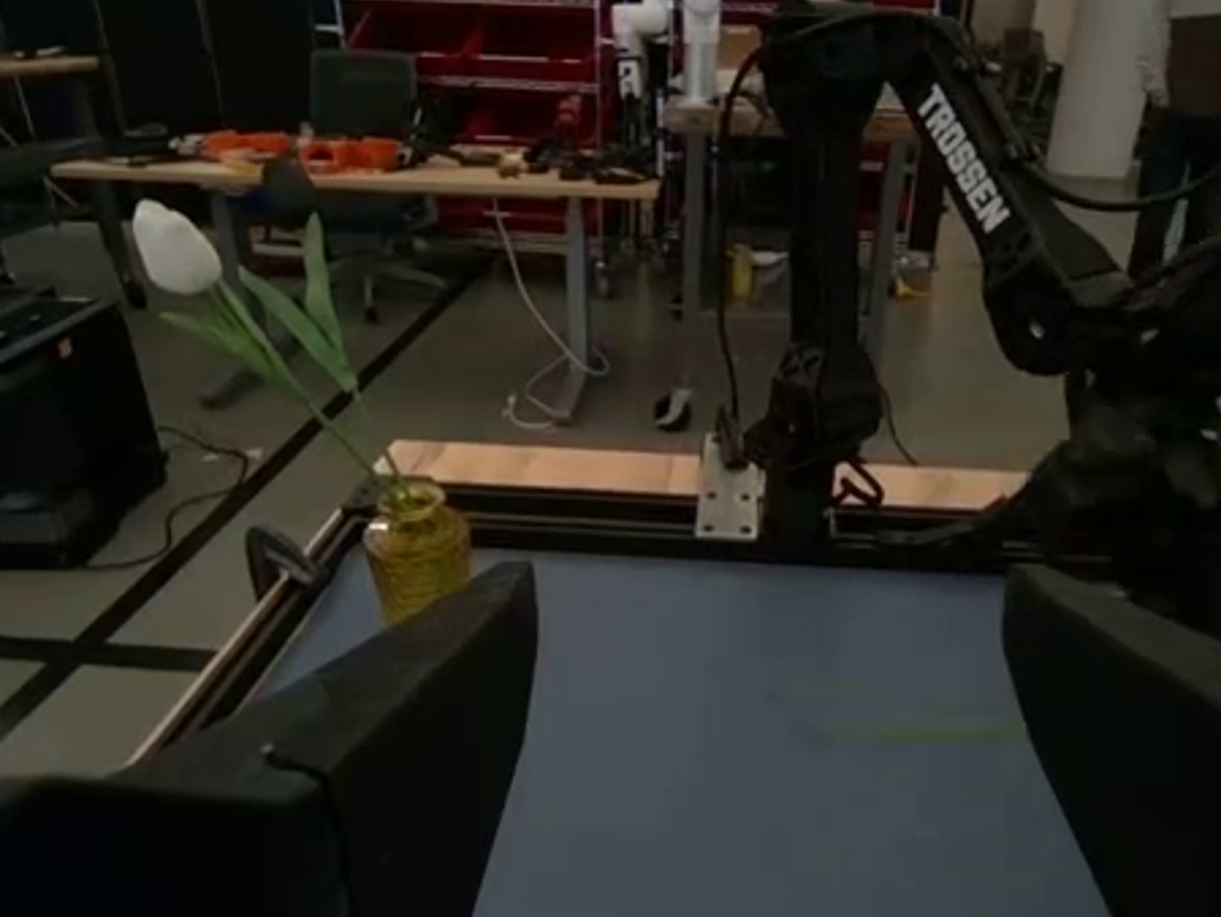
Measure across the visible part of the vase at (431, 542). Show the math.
Physical size: about 6.6 cm
Edges: (370, 559), (467, 533)
Apparent size = sqrt((467 - 370)^2 + (559 - 533)^2) = 100 px
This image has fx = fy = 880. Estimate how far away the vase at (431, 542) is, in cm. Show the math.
Depth = focal length * physical size / apparent size = 880 * 6.6 / 100 = 58.1 cm
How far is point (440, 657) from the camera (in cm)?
7.7
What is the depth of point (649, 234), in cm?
378.3
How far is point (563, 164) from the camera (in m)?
2.76
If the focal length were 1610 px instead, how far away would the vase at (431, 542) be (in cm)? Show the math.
Depth = focal length * physical size / apparent size = 1610 * 6.6 / 100 = 106.3 cm
